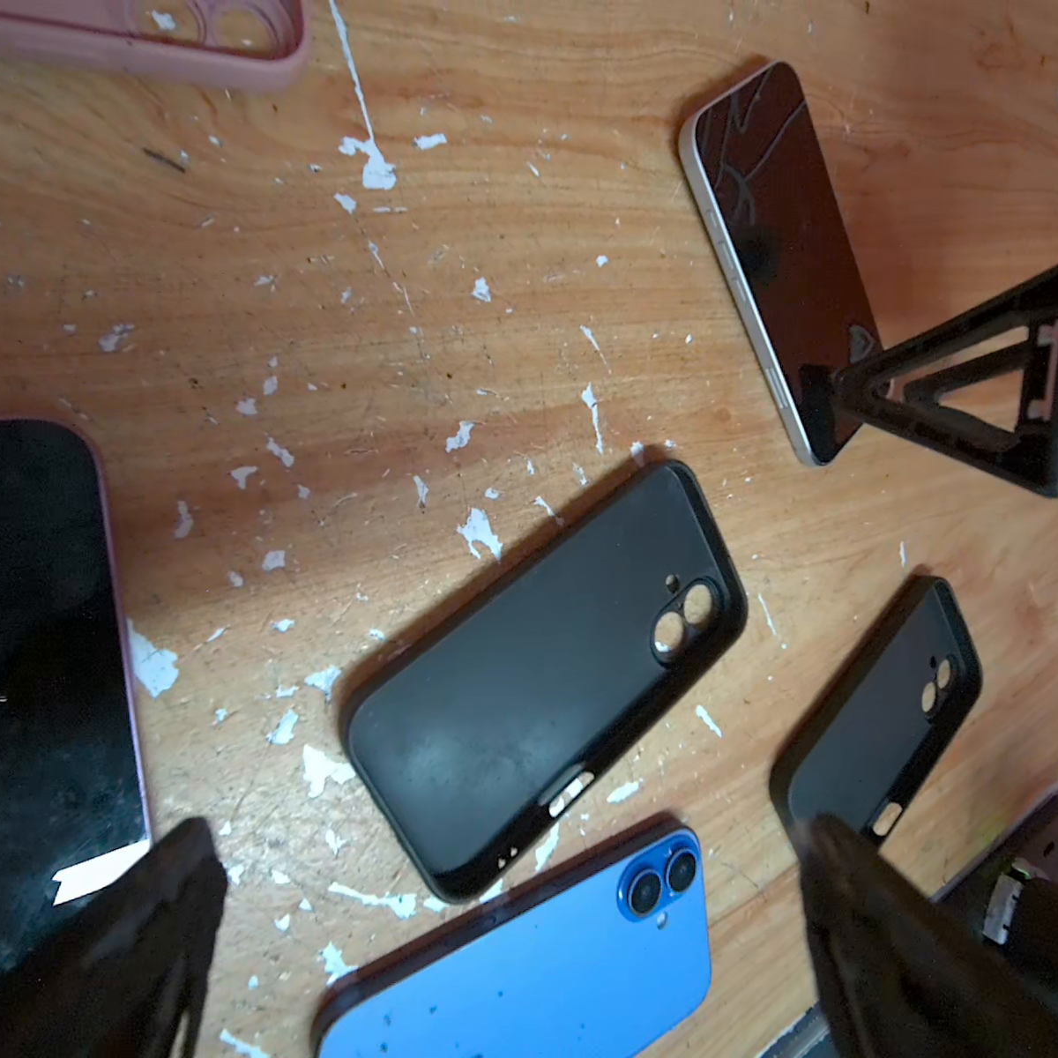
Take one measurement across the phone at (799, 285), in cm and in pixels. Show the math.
Actual size ~ 14.5 cm
Endpoints: (728, 90), (853, 433)
Size in pixels = sqrt((853 - 728)**2 + (433 - 90)**2) = 365 px
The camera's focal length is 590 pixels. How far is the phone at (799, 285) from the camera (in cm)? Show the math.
Distance from the camera = focal length * actual size / size in pixels = 590 * 14.5 / 365 = 23.4 cm
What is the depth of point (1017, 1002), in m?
0.061
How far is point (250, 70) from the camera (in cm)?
15.3
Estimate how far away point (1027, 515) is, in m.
0.368
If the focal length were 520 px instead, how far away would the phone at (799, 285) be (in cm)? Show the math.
Distance from the camera = focal length * actual size / size in pixels = 520 * 14.5 / 365 = 20.7 cm
